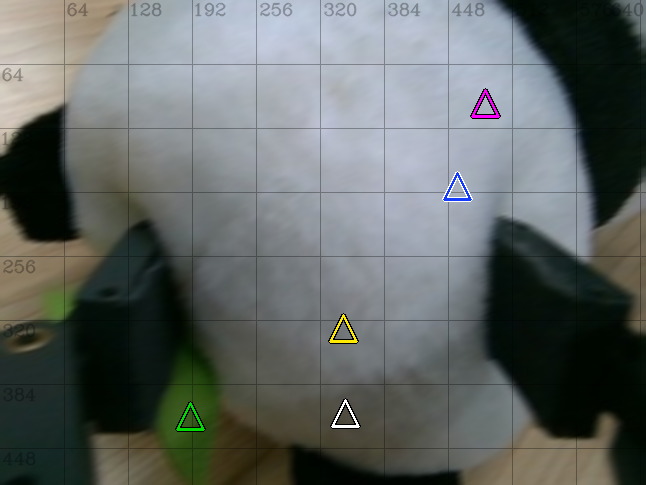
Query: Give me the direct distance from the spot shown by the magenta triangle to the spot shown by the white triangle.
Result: Roughly 6.7 centimetres
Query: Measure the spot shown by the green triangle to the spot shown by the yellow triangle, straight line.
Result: Roughly 3.1 centimetres
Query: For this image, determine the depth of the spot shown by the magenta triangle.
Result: Roughly 9.8 centimetres
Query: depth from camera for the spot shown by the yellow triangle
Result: Roughly 8.5 centimetres
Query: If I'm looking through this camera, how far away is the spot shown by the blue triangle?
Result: Roughly 9.0 centimetres
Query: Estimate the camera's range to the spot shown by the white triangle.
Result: Roughly 9.0 centimetres
